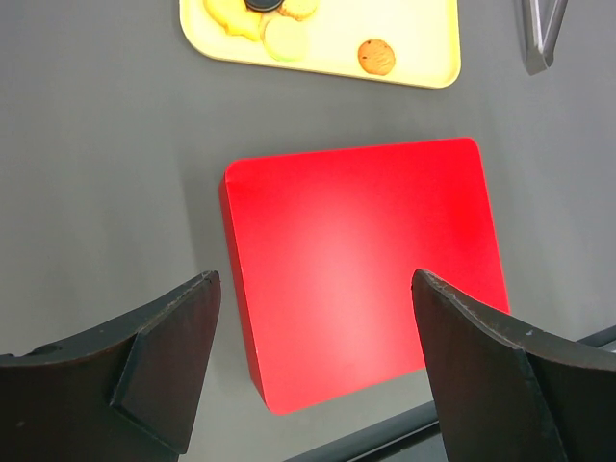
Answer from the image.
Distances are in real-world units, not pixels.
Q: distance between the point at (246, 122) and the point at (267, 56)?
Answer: Roughly 71 millimeters
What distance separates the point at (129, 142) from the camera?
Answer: Roughly 325 millimeters
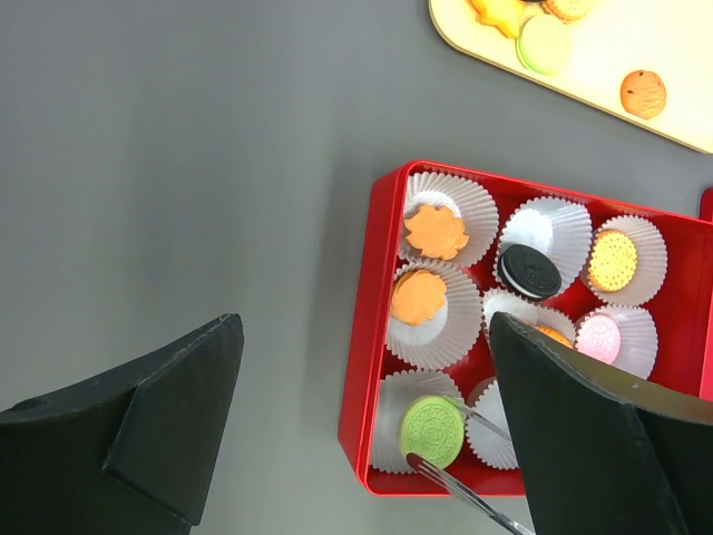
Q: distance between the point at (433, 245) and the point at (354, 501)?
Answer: Roughly 192 millimeters
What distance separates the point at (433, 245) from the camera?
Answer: Roughly 296 millimeters
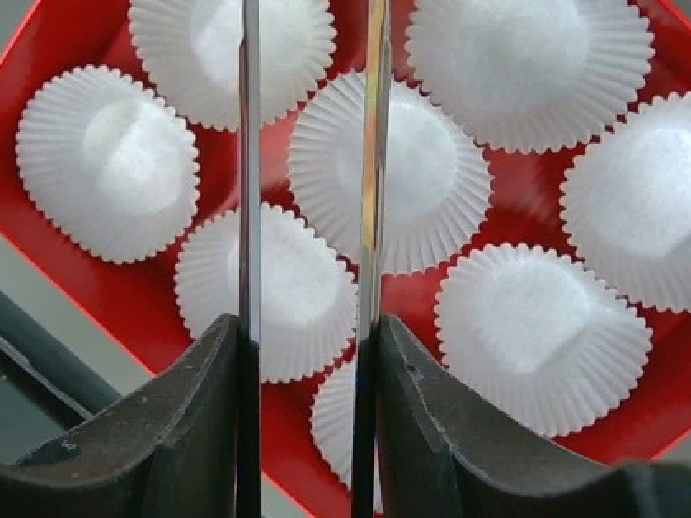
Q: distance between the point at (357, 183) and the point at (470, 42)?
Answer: Roughly 65 millimeters
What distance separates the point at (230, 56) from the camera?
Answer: Roughly 243 millimeters
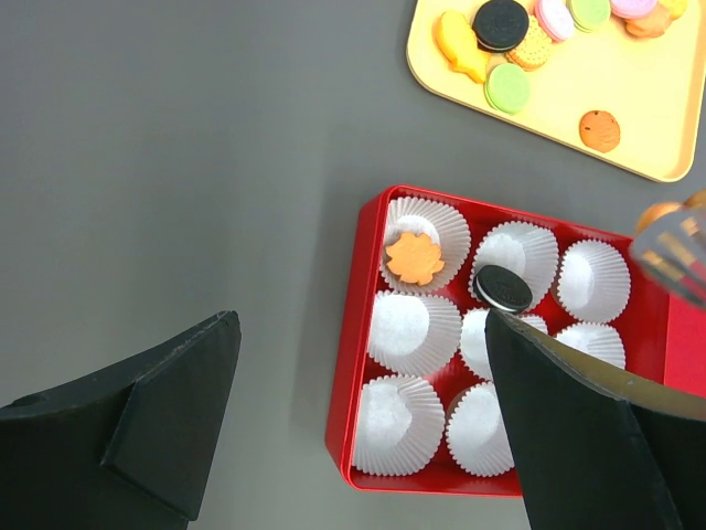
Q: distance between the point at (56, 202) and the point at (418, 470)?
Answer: Roughly 313 millimeters
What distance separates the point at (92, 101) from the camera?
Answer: Roughly 294 millimeters
